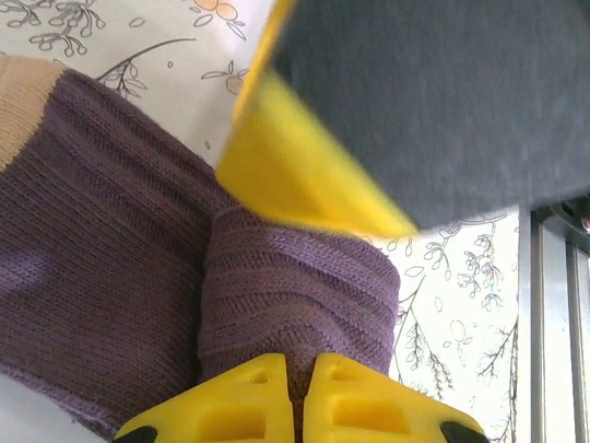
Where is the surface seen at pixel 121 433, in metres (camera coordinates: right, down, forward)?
(-0.026, 0.032, 0.063)

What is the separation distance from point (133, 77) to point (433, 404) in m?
0.14

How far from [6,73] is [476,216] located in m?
0.12

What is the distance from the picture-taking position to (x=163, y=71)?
0.15 meters

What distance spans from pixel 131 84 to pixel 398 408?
130 mm

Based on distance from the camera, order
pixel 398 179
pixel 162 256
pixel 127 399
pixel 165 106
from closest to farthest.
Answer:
pixel 398 179, pixel 127 399, pixel 162 256, pixel 165 106

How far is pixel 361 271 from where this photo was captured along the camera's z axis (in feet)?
0.33

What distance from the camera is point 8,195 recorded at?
99 millimetres

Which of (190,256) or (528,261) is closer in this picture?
(190,256)

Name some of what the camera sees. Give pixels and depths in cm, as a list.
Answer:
- purple sock (101, 252): 10.9 cm

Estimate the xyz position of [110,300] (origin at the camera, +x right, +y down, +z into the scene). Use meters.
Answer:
(-0.046, 0.020, 0.105)

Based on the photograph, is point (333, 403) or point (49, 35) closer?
point (333, 403)

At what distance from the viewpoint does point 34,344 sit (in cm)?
9.5

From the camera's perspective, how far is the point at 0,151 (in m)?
0.10

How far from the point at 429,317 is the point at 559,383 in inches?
3.28

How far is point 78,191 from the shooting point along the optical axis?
0.356 feet

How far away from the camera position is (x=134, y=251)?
11.4cm

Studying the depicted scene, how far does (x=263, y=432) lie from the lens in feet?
0.21
